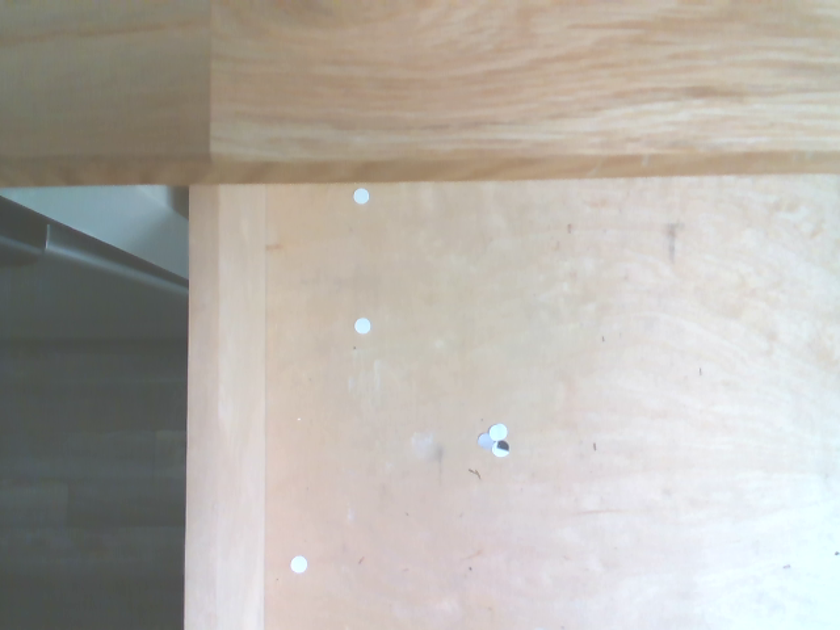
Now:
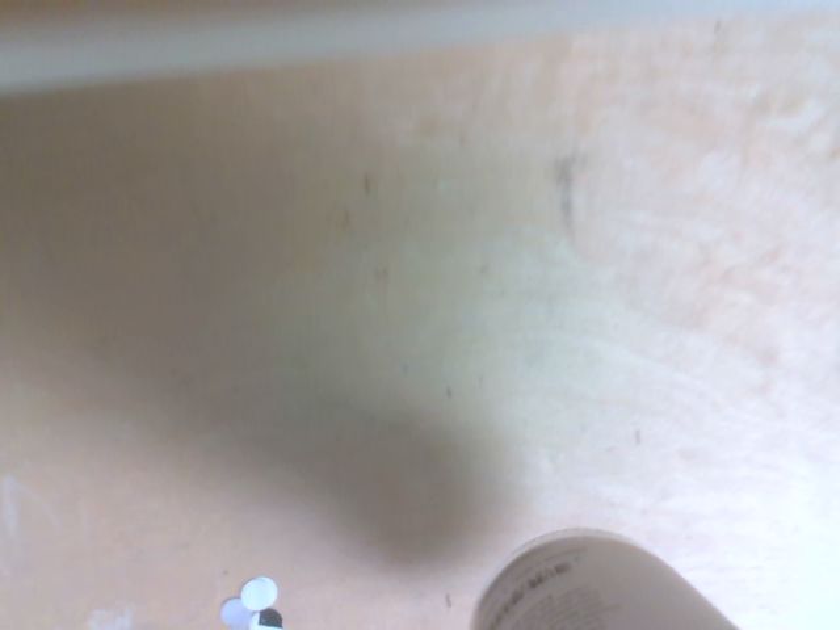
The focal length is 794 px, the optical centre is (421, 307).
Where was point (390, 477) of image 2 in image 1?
[568, 380]
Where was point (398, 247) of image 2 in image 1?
[583, 262]
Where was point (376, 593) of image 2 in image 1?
[556, 440]
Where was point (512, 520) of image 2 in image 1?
[630, 409]
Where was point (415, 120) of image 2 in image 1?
[598, 199]
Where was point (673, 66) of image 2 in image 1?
[732, 183]
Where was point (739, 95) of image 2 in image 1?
[765, 200]
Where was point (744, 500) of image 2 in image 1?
[754, 410]
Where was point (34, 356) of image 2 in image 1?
[397, 300]
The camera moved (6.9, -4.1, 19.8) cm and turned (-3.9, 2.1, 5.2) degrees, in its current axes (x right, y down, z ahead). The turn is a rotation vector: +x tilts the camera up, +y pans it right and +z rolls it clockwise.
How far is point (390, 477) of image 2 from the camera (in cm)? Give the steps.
Same point in image 1: (568, 380)
Lens distortion: small
With the camera's turn undone = (568, 380) rotated by (3.9, -2.1, -5.2) degrees = (541, 313)
Parallax in y = 313 - 477 = -164 px
Pixels from centre = 313 - 307 = 6 px
Depth = (focal length * move down - pixels from centre * move ahead) / parallax = (794 * (-4.1) - 6 * 19.8) / (-164) = (-3255.4 - 118.8) / (-164) = -3374.2 / (-164) = 20.6 cm
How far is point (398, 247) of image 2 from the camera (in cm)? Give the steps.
Same point in image 1: (583, 262)
Lens distortion: small
With the camera's turn undone = (583, 262) rotated by (3.9, -2.1, -5.2) degrees = (547, 195)
Parallax in x = 547 - 398 = 149 px
Pixels from centre = 547 - 421 = 126 px
Depth = (focal length * move right - pixels from centre * move ahead) / parallax = (794 * 6.9 - 126 * 19.8) / 149 = (5478.6 - 2494.8) / 149 = 2983.8 / 149 = 20.0 cm
